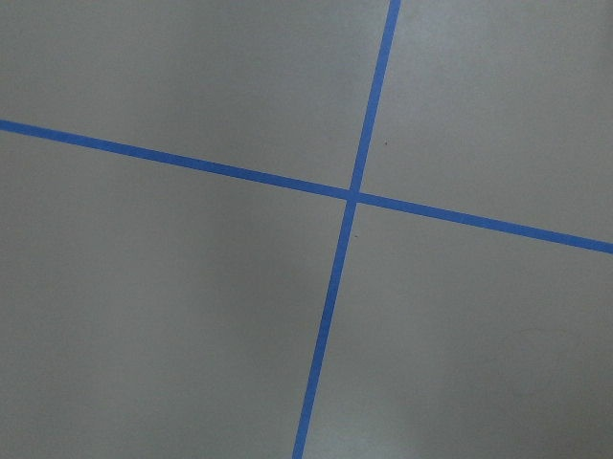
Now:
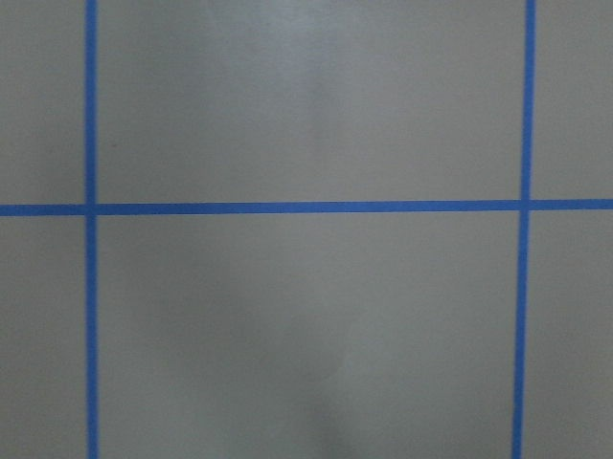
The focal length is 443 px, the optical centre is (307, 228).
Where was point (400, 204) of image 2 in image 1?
out of view
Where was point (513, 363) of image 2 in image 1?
out of view
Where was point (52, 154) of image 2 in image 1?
[330, 141]
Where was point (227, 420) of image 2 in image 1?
[430, 412]
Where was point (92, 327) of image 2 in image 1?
[330, 301]
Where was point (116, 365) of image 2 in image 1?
[343, 340]
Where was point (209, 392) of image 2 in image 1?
[419, 383]
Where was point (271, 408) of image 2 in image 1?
[472, 410]
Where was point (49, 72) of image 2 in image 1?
[343, 69]
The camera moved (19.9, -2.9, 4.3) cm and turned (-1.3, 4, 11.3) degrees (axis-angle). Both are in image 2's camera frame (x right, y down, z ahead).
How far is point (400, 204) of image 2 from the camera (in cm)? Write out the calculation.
Match in image 1: out of view, so can't triangulate
Estimated depth: about 41.3 cm
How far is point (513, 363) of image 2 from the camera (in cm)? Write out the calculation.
Match in image 1: out of view, so can't triangulate
Estimated depth: about 42.8 cm
